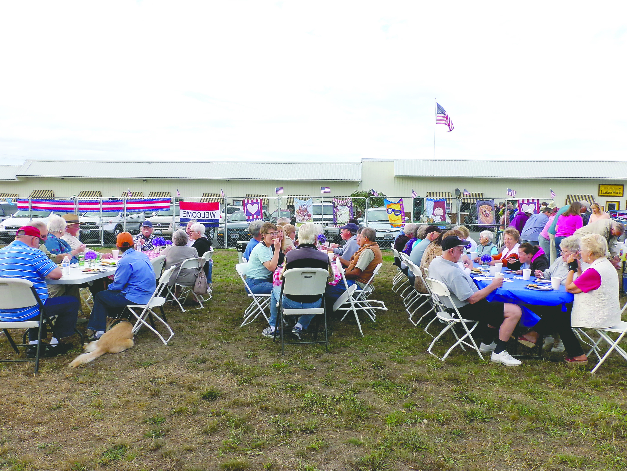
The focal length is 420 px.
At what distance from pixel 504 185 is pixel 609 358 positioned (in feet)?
93.0

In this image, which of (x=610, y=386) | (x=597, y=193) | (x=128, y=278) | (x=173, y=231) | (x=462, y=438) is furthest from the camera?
(x=597, y=193)

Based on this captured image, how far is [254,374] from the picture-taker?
419cm

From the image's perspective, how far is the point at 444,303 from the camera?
4742mm

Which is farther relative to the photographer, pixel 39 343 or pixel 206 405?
pixel 39 343

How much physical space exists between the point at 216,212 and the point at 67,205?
16.3 feet

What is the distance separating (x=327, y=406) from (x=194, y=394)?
1198 millimetres

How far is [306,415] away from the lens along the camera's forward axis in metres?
3.40

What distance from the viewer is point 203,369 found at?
432 centimetres

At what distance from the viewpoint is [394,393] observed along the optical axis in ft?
12.5

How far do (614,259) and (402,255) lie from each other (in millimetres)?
4354

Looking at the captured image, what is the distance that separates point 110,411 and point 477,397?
310 cm

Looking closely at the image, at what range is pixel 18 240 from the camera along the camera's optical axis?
443cm

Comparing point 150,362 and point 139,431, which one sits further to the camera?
point 150,362

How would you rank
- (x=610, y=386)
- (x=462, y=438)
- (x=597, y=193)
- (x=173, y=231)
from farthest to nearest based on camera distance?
(x=597, y=193) → (x=173, y=231) → (x=610, y=386) → (x=462, y=438)

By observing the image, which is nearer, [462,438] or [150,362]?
[462,438]

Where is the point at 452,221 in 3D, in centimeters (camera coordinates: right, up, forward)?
(500, 49, 1504)

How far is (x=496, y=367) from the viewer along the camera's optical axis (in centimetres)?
433

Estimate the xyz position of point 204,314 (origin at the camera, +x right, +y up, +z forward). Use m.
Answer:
(-1.65, -1.20, 6.36)

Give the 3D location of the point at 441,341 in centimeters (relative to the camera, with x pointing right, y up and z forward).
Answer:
(160, -133, 523)

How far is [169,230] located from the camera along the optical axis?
12797 mm

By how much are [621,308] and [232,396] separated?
6.48 metres

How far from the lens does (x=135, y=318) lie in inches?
238
